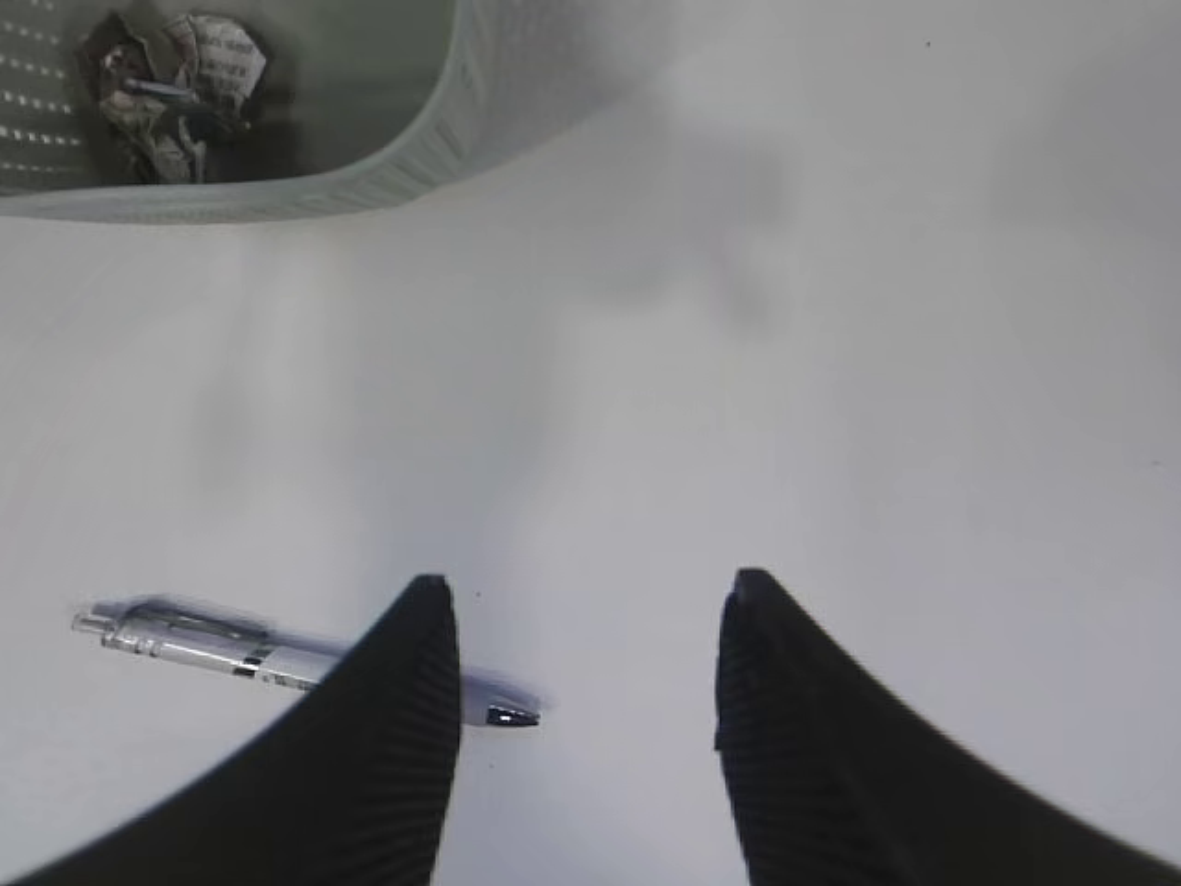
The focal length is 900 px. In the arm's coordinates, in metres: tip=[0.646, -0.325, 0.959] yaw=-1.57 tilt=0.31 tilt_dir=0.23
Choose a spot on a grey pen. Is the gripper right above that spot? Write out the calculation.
Grey pen: at (167, 628)
Spot straight below the gripper: (613, 423)
Offset right in the picture ≈ -0.140 m
Offset up in the picture ≈ -0.064 m
Picture right, in the arm's axes = (cos(yaw), sin(yaw)) = (cos(-1.57), sin(-1.57)) = (0.001, -1.000)
Picture up, in the arm's axes = (-sin(yaw), cos(yaw)) = (1.000, 0.001)
Move = offset right × picture right + offset up × picture up = -0.140 × (0.001, -1.000) + (-0.064) × (1.000, 0.001) = (-0.064, 0.140) m
Goal = tip + move = (0.646, -0.325) + (-0.064, 0.140) = (0.582, -0.185) m
Distance to move = √((-0.064)² + 0.140²) = 0.154 m
Lined up (within 0.02 m)? 0.154 ≥ 0.02, so no
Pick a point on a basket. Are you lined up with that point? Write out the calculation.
Basket: at (379, 82)
Spot straight below the gripper: (613, 423)
Offset right in the picture ≈ -0.073 m
Offset up in the picture ≈ 0.105 m
Picture right, in the arm's axes = (cos(yaw), sin(yaw)) = (cos(-1.57), sin(-1.57)) = (0.001, -1.000)
Picture up, in the arm's axes = (-sin(yaw), cos(yaw)) = (1.000, 0.001)
Move = offset right × picture right + offset up × picture up = -0.073 × (0.001, -1.000) + 0.105 × (1.000, 0.001) = (0.105, 0.073) m
Goal = tip + move = (0.646, -0.325) + (0.105, 0.073) = (0.751, -0.252) m
Distance to move = √(0.105² + 0.073²) = 0.128 m
Lined up (within 0.02 m)? 0.128 ≥ 0.02, so no
